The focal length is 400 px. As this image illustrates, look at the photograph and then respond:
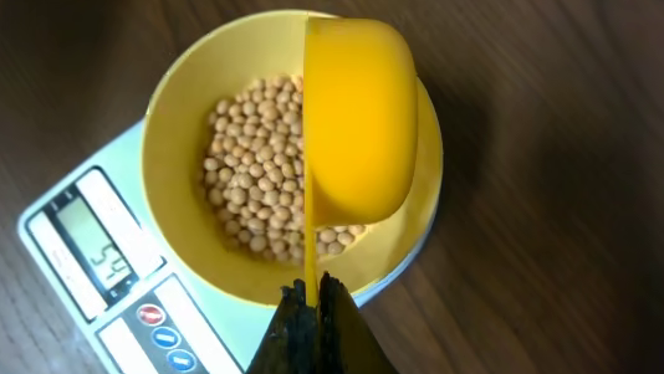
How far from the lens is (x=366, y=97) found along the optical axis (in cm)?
9.7

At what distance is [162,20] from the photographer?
24.6 cm

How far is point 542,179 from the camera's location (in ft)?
0.82

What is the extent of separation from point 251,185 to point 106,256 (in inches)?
3.79

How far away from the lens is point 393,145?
0.10 meters

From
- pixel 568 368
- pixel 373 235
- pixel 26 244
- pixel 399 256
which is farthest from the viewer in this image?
pixel 568 368

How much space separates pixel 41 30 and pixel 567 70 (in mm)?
334

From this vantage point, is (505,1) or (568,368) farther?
(505,1)

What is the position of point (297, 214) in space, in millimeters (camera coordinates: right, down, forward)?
(-16, 13, 188)

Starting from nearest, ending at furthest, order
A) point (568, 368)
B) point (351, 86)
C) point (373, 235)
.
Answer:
point (351, 86) → point (373, 235) → point (568, 368)

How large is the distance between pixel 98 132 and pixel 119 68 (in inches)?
1.65

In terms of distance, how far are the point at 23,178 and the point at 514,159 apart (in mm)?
298

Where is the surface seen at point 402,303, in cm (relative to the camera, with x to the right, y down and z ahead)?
(4.0, 6.7, 23.7)

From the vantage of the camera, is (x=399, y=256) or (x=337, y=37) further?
(x=399, y=256)

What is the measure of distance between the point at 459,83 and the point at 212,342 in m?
0.21

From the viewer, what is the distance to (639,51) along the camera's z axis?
265mm

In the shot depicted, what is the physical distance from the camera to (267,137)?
0.619 ft

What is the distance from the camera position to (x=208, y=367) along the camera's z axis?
20.7cm

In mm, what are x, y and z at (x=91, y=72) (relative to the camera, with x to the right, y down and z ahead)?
(-151, -72, 239)

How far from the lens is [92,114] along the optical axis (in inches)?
9.32

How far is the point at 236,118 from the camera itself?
7.43 inches

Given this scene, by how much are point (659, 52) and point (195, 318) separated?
0.32m
